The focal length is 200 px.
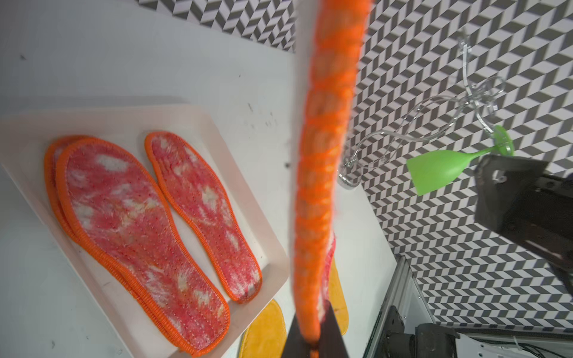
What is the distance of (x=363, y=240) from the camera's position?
0.59m

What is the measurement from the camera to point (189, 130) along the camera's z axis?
1.032ft

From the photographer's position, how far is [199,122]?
1.027ft

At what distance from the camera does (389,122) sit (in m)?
0.64

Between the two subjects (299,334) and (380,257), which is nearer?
(299,334)

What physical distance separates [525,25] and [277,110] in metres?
0.56

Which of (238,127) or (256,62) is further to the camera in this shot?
(256,62)

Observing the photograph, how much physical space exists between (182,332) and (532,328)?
0.93m

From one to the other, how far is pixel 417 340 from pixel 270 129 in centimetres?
52.0

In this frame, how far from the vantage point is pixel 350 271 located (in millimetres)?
493

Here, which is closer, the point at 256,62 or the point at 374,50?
the point at 256,62

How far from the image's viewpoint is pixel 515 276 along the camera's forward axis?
571mm

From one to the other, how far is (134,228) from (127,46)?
258 mm

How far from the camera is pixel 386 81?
0.60 metres

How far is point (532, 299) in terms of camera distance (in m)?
0.56

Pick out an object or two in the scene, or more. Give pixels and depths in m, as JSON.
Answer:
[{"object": "single insole", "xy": [204, 213], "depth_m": 0.278}]

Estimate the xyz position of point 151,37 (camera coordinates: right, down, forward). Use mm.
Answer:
(-243, -231, 325)

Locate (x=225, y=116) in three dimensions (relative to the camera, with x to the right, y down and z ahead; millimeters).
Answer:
(-142, -129, 376)
